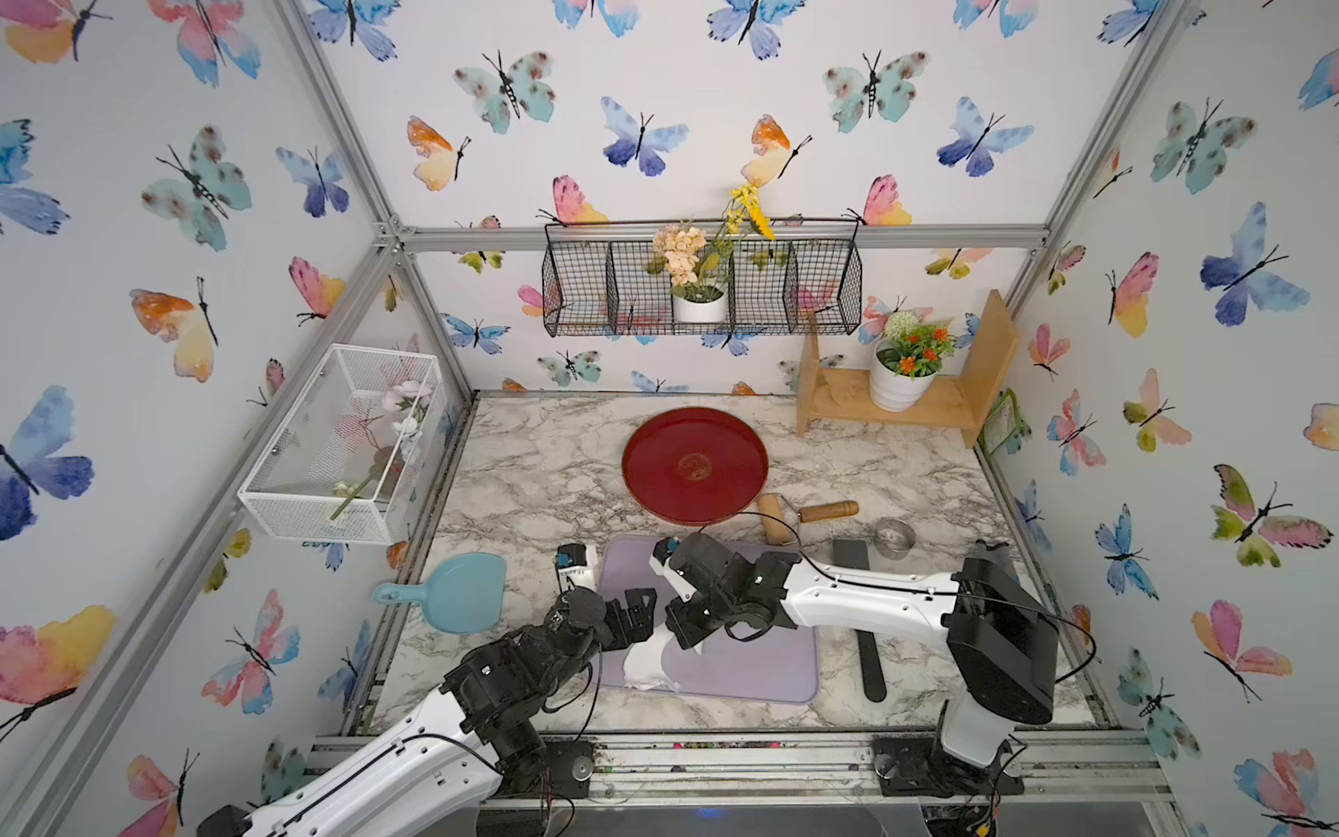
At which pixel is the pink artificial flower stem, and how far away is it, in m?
(405, 397), 0.777 m
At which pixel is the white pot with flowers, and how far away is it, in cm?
(697, 305), 93.4 cm
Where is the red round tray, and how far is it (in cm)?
(692, 465), 110.2 cm
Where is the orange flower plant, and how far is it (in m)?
(917, 349), 0.996 m
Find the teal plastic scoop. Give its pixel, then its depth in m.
(462, 592), 0.934 m
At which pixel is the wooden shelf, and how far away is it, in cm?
(960, 402), 112.1 cm
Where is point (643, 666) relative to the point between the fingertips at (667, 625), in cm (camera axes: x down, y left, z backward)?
7.3, 3.9, -2.2
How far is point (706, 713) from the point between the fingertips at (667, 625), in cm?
14.4
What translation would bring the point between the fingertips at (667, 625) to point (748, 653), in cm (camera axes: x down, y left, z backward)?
6.0, -13.1, -3.9
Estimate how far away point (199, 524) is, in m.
0.559
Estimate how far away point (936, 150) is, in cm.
87.2
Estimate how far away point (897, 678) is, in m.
0.837
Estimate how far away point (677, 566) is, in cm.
65.7
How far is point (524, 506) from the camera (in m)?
1.041
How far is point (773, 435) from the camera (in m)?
1.164
